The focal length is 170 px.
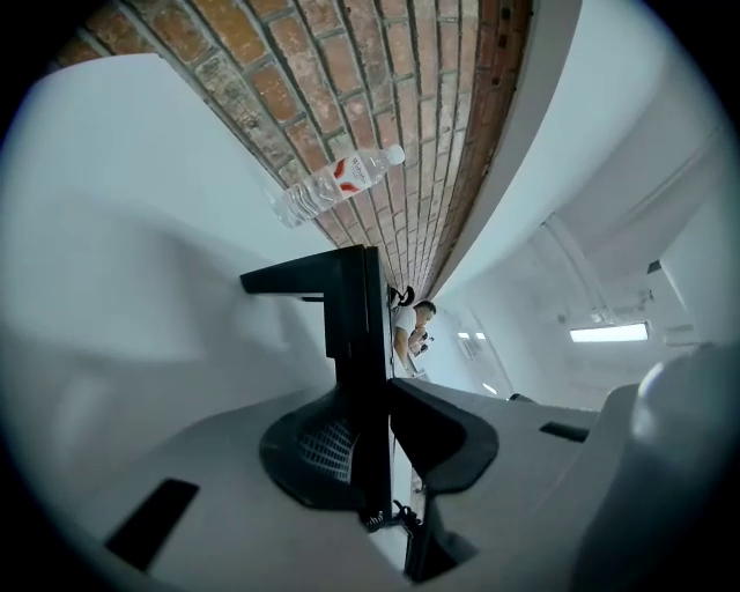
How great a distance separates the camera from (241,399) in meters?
0.078

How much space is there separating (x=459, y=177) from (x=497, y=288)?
9.878 ft

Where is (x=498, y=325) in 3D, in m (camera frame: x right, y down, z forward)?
(2.303, 0.564, 2.764)

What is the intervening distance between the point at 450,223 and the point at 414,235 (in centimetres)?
24.6

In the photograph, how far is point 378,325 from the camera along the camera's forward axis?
98 mm

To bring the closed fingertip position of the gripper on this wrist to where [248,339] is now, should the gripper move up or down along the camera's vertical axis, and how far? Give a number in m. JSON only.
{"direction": "up", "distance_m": 0.022}

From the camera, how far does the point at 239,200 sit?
16.3cm

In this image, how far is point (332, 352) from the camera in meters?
0.102

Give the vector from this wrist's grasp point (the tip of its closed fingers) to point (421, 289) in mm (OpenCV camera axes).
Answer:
(642, -119, 2155)

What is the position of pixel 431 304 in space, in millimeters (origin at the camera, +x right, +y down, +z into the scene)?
(561, 95, 1599)

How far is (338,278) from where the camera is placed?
104mm

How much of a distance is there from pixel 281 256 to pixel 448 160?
590mm

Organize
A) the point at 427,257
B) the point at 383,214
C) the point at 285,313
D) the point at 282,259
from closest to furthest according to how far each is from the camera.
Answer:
the point at 285,313
the point at 282,259
the point at 383,214
the point at 427,257

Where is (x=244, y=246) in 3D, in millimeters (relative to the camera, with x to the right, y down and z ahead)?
(-124, -46, 145)

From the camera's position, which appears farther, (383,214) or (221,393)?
(383,214)

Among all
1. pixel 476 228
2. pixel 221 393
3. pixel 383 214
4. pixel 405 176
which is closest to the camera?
pixel 221 393

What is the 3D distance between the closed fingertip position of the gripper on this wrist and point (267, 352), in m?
0.089

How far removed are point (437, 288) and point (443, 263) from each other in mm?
656

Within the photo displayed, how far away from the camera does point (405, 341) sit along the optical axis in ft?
4.113

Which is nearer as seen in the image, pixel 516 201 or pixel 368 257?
pixel 368 257

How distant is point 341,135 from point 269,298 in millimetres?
366

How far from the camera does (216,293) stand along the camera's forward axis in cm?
9.6

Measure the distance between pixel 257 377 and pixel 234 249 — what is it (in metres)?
0.111

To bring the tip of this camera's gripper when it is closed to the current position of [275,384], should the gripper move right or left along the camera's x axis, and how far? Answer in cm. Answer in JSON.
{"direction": "left", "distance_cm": 7.8}

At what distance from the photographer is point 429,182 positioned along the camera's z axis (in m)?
0.535

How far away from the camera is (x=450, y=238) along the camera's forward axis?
1096mm

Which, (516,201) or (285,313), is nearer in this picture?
(285,313)
